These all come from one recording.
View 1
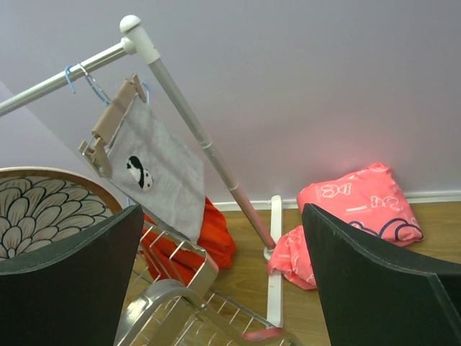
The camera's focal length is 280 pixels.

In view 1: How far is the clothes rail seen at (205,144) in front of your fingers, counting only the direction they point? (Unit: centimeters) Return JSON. {"result_cm": 27.6}
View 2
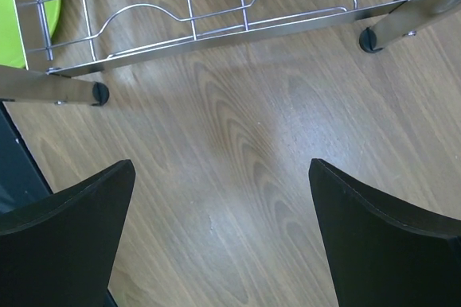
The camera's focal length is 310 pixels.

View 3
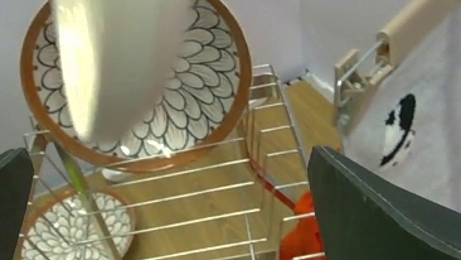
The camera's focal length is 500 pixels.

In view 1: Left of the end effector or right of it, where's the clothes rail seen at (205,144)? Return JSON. {"result": "left"}
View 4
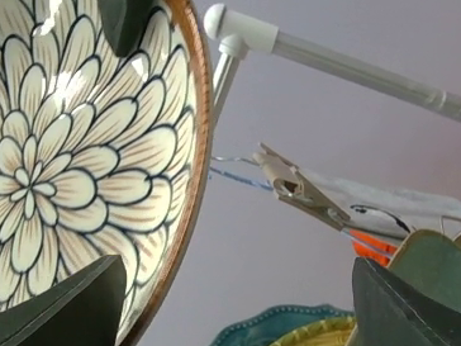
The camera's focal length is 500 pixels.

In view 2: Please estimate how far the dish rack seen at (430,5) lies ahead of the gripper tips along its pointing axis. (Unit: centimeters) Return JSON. {"result_cm": 8.4}
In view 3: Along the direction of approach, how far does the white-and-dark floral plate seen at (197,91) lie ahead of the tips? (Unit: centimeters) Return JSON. {"result_cm": 22.7}
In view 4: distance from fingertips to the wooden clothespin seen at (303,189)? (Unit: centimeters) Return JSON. {"result_cm": 20.8}
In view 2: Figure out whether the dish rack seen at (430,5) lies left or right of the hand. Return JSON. {"result": "right"}
